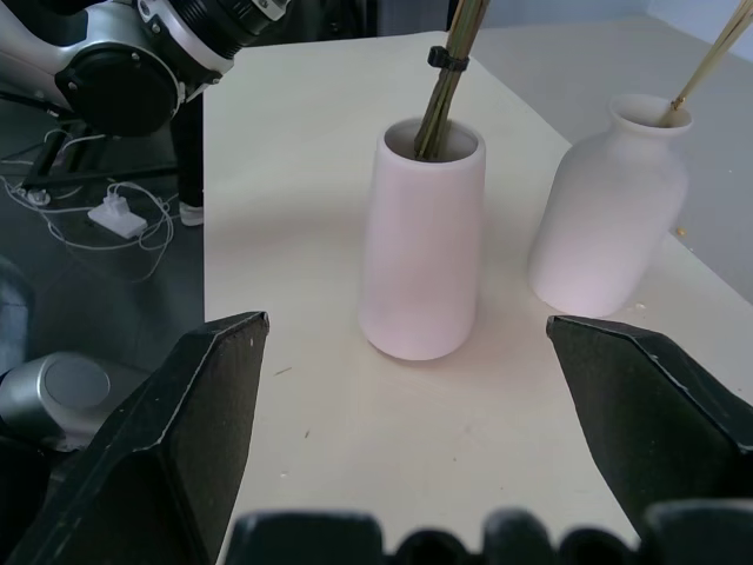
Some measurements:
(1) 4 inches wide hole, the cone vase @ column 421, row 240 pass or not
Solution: yes
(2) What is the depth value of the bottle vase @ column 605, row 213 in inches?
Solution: The bottle vase @ column 605, row 213 sits about 11 inches away.
